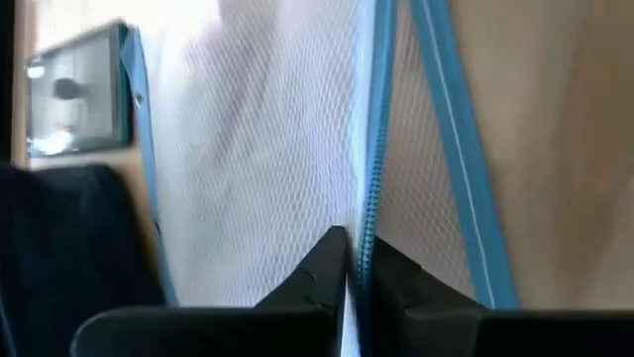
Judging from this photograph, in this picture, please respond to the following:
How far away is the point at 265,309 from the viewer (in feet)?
0.112

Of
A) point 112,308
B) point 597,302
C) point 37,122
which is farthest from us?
point 37,122

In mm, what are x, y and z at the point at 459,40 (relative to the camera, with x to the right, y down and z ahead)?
(67, -68, 153)

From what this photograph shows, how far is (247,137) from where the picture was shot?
19.2 centimetres

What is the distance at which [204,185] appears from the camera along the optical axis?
0.211m

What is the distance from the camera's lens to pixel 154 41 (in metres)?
0.240

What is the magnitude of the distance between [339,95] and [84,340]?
0.474 feet

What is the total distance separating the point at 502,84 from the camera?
0.145 meters

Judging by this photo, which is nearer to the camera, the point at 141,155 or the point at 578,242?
the point at 578,242

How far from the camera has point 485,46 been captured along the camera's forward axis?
0.483 ft

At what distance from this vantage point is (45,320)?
0.196 meters

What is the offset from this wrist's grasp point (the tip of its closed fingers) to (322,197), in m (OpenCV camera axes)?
(-0.009, -0.010, 0.058)

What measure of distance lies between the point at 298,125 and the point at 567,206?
5.11 inches

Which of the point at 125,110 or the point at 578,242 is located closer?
the point at 578,242

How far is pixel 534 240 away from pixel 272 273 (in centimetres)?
13.3

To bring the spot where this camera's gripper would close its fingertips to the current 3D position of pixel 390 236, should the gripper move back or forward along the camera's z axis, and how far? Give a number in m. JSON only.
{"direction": "forward", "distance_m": 0.060}

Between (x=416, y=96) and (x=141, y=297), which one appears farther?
(x=141, y=297)

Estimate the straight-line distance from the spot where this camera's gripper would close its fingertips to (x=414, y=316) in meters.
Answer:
0.056

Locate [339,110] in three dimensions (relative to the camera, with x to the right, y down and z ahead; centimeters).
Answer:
(1.0, -3.5, 16.1)

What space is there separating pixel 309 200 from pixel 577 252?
0.400ft

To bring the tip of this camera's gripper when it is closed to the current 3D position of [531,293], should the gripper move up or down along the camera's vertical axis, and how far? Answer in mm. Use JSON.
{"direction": "down", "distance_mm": 31}

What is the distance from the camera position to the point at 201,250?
21.6 centimetres

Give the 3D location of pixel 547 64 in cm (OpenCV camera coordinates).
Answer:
(9.8, -5.0, 13.6)

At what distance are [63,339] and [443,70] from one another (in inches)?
10.66

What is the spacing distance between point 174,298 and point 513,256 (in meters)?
0.223

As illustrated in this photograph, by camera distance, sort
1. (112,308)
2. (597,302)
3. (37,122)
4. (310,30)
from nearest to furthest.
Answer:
(597,302)
(310,30)
(112,308)
(37,122)

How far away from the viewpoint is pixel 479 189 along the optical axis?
0.151m
